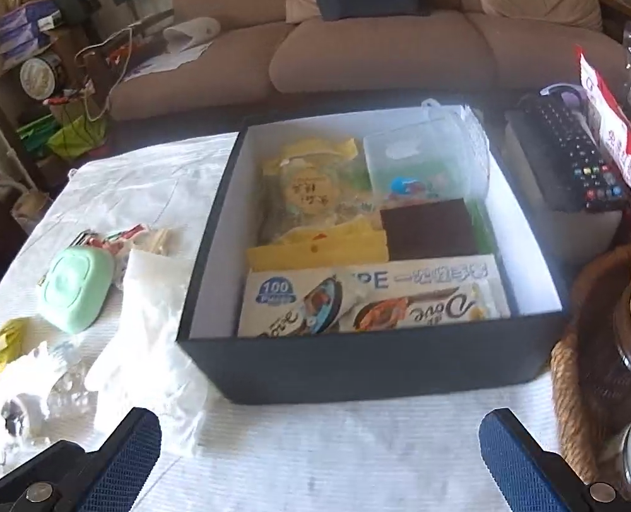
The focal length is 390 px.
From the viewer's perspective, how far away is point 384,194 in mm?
435

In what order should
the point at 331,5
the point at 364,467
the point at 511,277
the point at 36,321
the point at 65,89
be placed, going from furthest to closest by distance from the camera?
the point at 65,89 > the point at 331,5 > the point at 36,321 > the point at 511,277 > the point at 364,467

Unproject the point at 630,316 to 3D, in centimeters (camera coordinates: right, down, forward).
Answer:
(23.0, 3.8, 21.1)

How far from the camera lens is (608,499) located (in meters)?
0.053

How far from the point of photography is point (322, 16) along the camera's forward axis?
1184mm

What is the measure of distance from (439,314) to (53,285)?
0.497 metres

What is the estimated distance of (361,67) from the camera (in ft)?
3.229

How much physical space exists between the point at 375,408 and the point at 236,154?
314 millimetres

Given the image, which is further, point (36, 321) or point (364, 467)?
point (36, 321)

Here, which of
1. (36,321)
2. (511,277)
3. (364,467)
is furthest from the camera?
(36,321)

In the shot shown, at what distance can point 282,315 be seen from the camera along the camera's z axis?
36.3cm

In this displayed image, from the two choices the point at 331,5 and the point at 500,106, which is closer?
the point at 500,106

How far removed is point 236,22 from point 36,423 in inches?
60.73

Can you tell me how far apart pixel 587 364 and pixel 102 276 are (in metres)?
0.549

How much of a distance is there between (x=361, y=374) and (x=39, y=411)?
365 millimetres

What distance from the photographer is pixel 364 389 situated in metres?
0.303

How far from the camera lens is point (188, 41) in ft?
4.089

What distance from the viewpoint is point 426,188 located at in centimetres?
41.3

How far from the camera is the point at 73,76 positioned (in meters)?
1.441

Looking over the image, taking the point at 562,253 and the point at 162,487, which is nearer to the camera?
the point at 162,487

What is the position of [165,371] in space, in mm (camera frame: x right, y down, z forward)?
(-127, 94, 297)

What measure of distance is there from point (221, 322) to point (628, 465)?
13.79 inches

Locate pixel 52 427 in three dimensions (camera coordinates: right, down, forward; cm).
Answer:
(-31.5, 19.3, 34.8)
